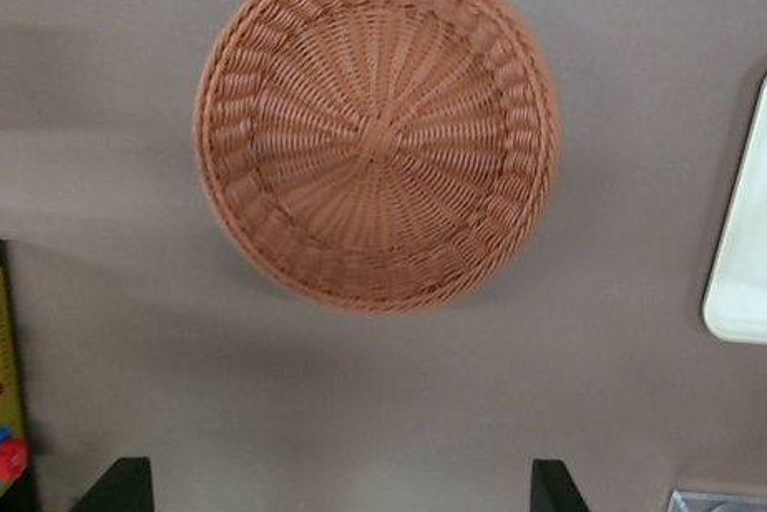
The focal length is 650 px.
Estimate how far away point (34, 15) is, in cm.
54.4
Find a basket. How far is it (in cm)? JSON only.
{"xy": [377, 120], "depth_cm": 55.0}
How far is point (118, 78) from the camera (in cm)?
55.9
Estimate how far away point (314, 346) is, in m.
0.64
